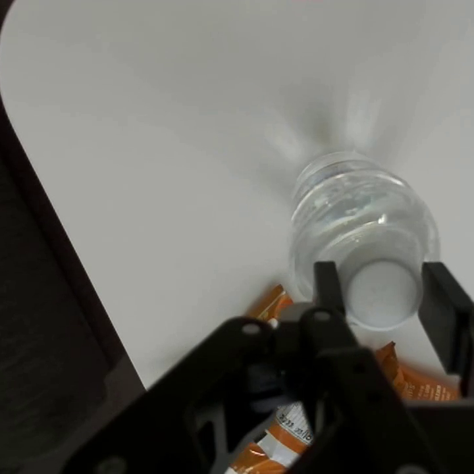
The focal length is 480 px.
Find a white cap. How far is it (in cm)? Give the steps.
Pixel: (384, 285)
Edges: (383, 259), (383, 330)
Apparent size = 330 - 259 = 71 px
Physical size: about 2.4 cm
Distance = focal length * physical size / apparent size = 480 * 2.4 / 71 = 16.2 cm
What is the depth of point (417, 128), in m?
0.328
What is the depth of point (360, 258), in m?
0.158
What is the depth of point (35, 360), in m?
0.768
